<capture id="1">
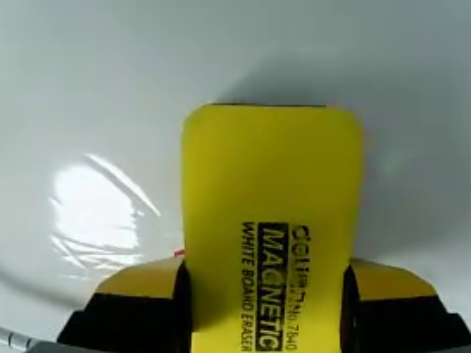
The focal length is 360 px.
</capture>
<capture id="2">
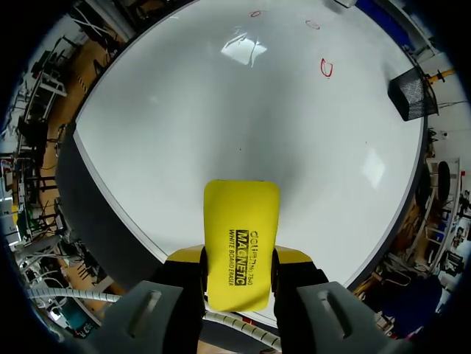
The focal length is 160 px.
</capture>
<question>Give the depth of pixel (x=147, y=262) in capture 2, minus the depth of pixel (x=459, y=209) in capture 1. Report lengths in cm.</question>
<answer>4.5</answer>
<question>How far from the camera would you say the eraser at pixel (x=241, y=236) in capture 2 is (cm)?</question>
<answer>8.6</answer>
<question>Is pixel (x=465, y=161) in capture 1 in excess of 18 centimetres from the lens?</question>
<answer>no</answer>
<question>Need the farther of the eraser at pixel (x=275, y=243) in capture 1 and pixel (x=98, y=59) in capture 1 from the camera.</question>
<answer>pixel (x=98, y=59) in capture 1</answer>
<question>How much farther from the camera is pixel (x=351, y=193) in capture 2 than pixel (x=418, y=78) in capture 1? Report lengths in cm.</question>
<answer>4.8</answer>
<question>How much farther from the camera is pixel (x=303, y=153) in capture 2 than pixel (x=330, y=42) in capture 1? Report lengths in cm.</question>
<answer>4.5</answer>
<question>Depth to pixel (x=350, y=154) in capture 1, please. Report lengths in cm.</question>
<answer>8.9</answer>
